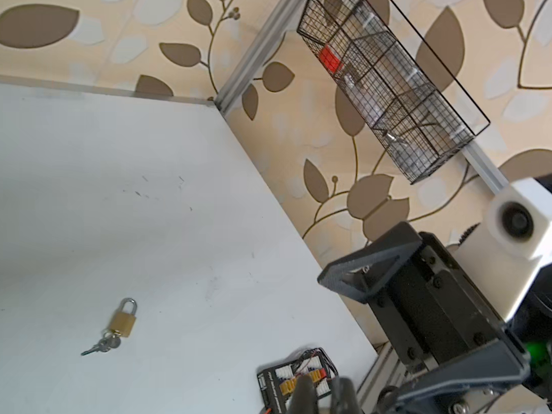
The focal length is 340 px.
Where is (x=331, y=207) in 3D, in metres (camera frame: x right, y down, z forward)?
(0.143, 0.001, 0.837)

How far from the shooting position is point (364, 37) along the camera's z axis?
67.4 centimetres

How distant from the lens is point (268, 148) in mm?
924

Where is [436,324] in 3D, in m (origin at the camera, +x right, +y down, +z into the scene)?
(0.109, 0.075, 0.216)

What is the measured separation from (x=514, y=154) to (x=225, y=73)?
0.69m

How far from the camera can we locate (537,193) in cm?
15.9

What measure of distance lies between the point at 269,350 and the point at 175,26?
60.6cm

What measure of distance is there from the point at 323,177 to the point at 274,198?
13.0 centimetres

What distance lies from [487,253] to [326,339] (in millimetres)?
520

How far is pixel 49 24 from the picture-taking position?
0.59 metres

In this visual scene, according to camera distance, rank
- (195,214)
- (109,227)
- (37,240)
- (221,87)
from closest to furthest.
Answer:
(37,240) → (109,227) → (195,214) → (221,87)

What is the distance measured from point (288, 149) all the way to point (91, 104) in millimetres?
425

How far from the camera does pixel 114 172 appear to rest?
23.91 inches

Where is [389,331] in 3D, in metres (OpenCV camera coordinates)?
(0.083, 0.084, 0.235)

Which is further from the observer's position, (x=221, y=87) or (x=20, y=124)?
(x=221, y=87)

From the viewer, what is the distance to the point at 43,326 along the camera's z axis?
429 millimetres

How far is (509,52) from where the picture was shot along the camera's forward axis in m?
0.56

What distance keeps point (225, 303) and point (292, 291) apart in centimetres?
15.9

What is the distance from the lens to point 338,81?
25.43 inches

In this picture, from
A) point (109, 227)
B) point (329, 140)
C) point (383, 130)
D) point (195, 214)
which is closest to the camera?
point (109, 227)

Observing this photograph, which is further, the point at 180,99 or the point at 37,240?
the point at 180,99

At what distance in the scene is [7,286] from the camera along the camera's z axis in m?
0.43

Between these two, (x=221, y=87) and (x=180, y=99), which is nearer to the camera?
(x=180, y=99)
